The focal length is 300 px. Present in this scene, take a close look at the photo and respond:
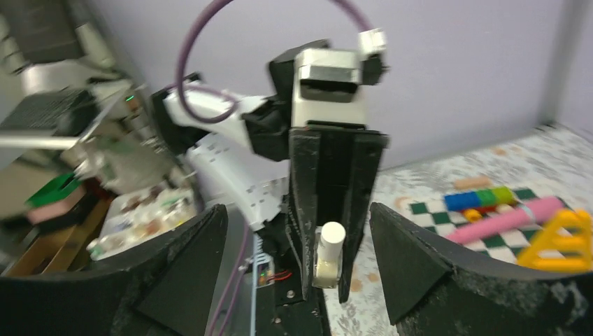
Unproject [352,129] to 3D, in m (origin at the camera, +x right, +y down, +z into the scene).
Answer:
(0.041, -0.032, 0.233)

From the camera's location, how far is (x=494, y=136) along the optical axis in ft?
2.885

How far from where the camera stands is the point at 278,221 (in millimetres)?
562

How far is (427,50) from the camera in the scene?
72.1 cm

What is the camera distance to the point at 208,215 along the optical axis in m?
0.121

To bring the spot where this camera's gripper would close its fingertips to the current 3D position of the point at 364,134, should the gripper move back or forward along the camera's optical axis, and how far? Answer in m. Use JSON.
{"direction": "forward", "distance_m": 0.080}

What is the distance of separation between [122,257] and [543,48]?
979mm

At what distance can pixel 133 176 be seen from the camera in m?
0.948

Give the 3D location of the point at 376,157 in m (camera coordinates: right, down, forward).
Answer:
(0.057, -0.011, 0.224)

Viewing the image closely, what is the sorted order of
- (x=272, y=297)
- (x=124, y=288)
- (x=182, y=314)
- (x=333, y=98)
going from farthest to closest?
(x=272, y=297), (x=333, y=98), (x=182, y=314), (x=124, y=288)

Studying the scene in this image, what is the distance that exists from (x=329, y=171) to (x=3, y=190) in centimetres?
322.7

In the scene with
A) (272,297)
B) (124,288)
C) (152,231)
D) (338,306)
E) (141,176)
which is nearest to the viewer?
(124,288)

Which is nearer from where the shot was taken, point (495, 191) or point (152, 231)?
point (495, 191)

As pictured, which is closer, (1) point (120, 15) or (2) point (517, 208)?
(2) point (517, 208)

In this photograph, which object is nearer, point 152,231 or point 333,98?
point 333,98

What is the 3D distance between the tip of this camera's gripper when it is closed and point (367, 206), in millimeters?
97

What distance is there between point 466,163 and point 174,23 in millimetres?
766

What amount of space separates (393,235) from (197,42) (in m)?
0.696

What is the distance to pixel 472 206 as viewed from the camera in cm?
61.5

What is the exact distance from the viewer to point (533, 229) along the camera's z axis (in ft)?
1.888

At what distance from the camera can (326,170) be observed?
0.813 feet

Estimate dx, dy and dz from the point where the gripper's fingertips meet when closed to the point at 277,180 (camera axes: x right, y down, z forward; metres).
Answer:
(-0.065, 0.008, 0.751)

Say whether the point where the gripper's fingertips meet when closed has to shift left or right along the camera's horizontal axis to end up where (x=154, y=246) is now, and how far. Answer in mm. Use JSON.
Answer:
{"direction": "left", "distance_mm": 42}

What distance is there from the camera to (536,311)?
4.8cm

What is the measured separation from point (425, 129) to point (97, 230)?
2.298 metres

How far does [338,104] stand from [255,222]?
1.205ft

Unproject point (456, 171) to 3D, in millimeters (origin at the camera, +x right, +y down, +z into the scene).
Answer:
(392, 1, 752)
